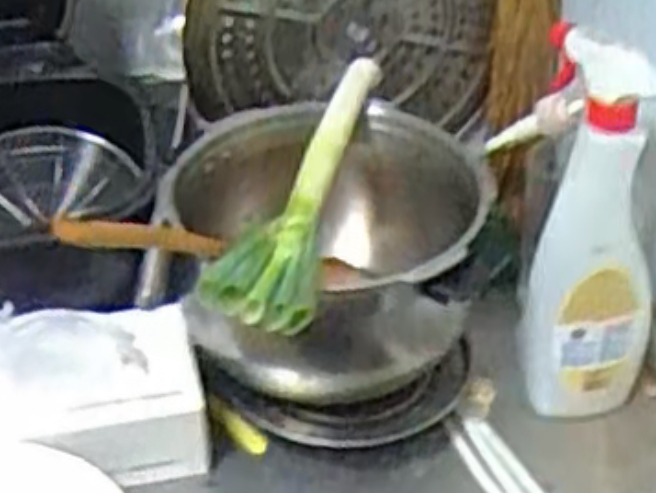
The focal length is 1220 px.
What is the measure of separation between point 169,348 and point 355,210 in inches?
7.64

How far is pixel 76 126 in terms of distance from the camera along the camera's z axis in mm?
1009

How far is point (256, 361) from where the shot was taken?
838mm

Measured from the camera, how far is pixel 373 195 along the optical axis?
95.0 cm

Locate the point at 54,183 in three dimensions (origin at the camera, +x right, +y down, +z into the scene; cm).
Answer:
(-23.2, -5.4, 102.4)

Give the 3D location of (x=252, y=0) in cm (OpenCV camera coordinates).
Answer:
(-6.1, -19.9, 97.9)

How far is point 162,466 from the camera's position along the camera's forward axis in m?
0.855

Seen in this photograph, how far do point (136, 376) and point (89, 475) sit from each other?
5.33 inches

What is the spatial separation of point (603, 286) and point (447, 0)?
1.004 ft

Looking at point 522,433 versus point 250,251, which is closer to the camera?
point 250,251

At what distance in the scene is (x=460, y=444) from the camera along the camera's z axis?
0.903m

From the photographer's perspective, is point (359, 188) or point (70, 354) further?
point (359, 188)

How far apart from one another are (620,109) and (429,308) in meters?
0.183

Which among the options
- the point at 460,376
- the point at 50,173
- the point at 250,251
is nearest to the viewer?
the point at 250,251

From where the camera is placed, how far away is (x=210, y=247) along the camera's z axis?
77.8 cm

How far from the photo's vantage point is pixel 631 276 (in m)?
0.846

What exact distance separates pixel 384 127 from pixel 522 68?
243 millimetres

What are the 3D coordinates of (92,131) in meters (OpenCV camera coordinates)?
(-0.194, -0.095, 0.999)

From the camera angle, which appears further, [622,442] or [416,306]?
[622,442]

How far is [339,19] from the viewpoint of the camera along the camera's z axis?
98.4cm

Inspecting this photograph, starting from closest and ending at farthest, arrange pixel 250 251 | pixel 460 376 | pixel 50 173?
pixel 250 251 < pixel 460 376 < pixel 50 173

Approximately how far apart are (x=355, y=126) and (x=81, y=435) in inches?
12.10

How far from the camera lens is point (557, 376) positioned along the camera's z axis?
0.904m
